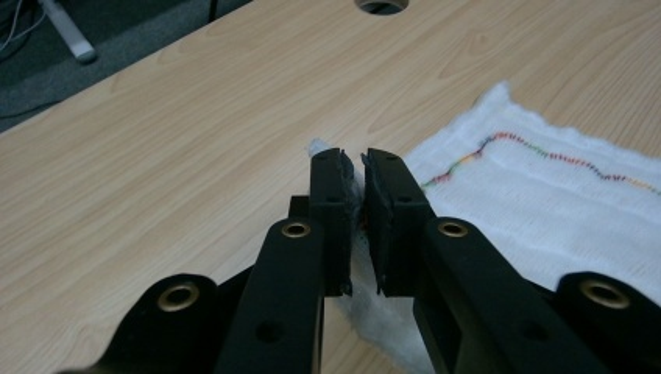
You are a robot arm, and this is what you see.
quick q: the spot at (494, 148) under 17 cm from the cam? No
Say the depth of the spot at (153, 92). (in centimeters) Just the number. 25.1
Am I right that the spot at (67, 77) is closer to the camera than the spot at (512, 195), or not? No
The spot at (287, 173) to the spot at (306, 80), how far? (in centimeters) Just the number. 8.5
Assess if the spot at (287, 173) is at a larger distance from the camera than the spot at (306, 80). No
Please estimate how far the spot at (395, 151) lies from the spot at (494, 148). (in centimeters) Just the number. 6.5
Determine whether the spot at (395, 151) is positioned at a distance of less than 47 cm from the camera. Yes
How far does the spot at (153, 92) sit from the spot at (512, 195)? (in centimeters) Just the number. 25.7
